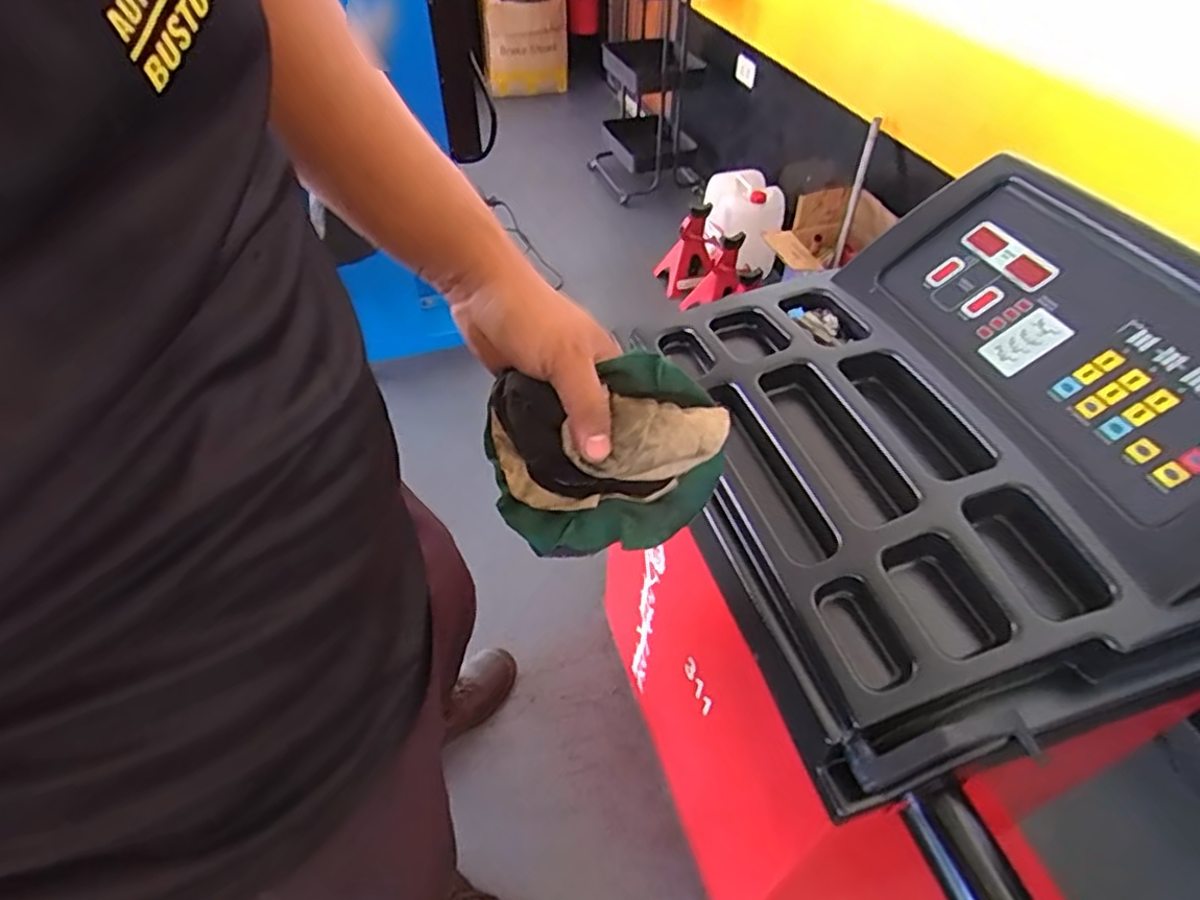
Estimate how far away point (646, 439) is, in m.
0.366
